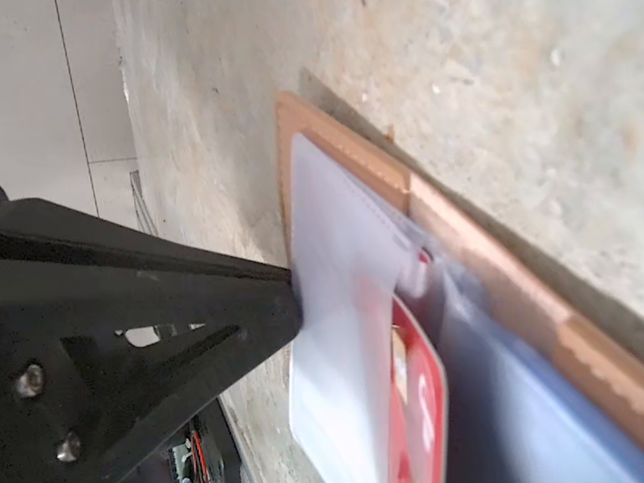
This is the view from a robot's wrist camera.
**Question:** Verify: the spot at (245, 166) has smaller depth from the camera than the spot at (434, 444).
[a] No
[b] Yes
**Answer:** [a]

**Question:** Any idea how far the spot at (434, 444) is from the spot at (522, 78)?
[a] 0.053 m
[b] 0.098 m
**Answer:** [a]

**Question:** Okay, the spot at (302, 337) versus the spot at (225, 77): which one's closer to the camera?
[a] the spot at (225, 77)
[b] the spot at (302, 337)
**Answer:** [b]

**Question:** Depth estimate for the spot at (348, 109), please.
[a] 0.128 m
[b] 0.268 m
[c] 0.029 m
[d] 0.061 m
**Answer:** [a]

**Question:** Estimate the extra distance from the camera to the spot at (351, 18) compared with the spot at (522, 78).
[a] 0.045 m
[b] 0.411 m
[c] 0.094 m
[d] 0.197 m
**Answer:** [a]

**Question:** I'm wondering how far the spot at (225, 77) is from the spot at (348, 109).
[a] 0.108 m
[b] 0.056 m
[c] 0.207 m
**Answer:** [a]

